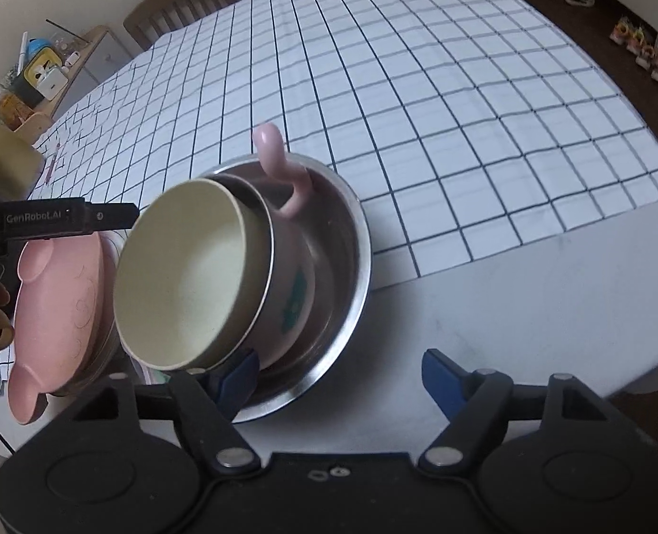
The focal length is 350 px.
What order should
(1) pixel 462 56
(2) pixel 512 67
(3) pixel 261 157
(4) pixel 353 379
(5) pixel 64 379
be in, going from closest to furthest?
1. (3) pixel 261 157
2. (4) pixel 353 379
3. (5) pixel 64 379
4. (2) pixel 512 67
5. (1) pixel 462 56

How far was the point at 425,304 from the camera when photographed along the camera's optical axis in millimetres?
231

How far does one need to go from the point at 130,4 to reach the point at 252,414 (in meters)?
1.484

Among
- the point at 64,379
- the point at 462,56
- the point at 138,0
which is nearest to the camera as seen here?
the point at 64,379

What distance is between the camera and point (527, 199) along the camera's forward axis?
0.237m

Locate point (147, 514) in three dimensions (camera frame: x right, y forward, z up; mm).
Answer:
(-28, 38, -37)

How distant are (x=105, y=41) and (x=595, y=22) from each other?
97.90 inches

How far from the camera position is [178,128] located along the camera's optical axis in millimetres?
415

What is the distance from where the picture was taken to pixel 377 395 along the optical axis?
21.7cm

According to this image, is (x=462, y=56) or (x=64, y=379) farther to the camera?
(x=462, y=56)

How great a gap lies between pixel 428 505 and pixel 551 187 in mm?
266

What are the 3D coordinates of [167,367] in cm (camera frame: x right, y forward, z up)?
(-8.0, 15.7, -4.9)

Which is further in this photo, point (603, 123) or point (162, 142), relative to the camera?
point (162, 142)

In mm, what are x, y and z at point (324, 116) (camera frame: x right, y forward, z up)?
(-5, 334, 152)

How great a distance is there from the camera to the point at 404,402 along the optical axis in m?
0.210

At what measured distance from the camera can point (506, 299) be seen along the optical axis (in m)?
0.215

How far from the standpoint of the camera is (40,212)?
0.155 metres

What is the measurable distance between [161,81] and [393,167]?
0.476m

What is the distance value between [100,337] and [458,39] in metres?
0.494

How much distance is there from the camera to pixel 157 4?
3.013 ft

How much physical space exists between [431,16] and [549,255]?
0.358m

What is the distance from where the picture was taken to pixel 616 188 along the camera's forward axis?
21.4cm

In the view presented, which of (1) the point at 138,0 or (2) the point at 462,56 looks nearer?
(2) the point at 462,56
